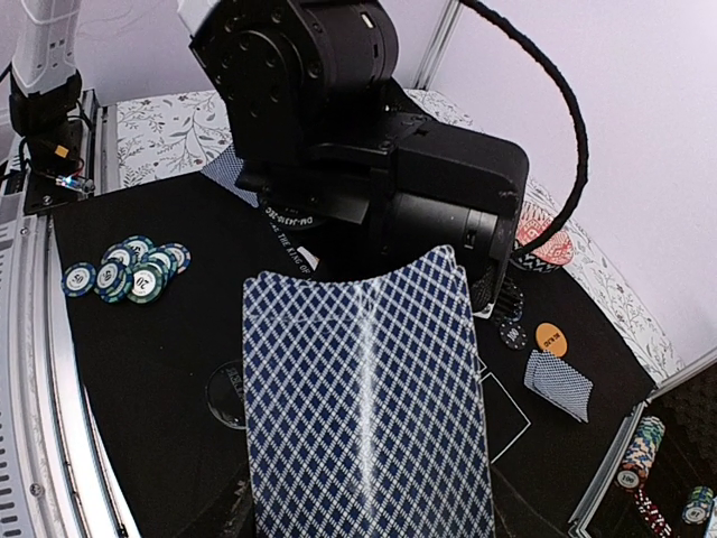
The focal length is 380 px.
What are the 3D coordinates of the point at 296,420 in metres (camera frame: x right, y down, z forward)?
(-0.014, 0.033, 0.077)

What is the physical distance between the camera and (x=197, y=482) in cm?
23.3

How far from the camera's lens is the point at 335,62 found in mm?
125

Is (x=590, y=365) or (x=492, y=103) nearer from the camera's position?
(x=590, y=365)

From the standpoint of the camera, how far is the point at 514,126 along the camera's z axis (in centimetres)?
69.9

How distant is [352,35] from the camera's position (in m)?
0.131

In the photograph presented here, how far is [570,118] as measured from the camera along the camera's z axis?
1.930 feet

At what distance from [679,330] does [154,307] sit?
2.474 ft

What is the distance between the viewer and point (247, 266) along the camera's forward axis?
0.371 meters

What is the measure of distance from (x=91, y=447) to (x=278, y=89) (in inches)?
11.23

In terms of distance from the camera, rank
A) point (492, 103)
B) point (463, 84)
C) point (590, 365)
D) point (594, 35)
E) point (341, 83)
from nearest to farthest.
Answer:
1. point (341, 83)
2. point (590, 365)
3. point (594, 35)
4. point (492, 103)
5. point (463, 84)

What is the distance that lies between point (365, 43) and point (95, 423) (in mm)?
312

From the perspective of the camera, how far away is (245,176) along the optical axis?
0.179 meters

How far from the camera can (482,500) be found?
6.4 cm

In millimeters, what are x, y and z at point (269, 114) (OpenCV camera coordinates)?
(-35, -58, 136)

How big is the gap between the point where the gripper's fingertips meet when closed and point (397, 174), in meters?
0.106

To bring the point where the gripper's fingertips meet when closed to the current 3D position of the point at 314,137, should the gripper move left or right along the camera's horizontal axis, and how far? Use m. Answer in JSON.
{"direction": "left", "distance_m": 0.020}

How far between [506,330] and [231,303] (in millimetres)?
299

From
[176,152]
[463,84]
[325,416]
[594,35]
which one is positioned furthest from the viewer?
[463,84]

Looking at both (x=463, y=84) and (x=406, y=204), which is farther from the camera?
(x=463, y=84)

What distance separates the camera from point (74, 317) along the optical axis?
0.905 feet

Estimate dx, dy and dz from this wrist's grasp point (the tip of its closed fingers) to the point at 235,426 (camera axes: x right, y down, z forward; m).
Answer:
(-0.099, 0.073, 0.176)

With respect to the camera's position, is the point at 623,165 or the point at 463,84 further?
the point at 463,84

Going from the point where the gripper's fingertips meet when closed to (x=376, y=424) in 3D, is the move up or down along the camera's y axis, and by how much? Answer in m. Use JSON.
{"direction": "up", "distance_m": 0.019}

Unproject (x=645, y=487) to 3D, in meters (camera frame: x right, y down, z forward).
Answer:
(0.315, 0.243, 0.289)

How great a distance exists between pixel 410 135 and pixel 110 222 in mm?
345

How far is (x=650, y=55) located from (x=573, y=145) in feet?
0.741
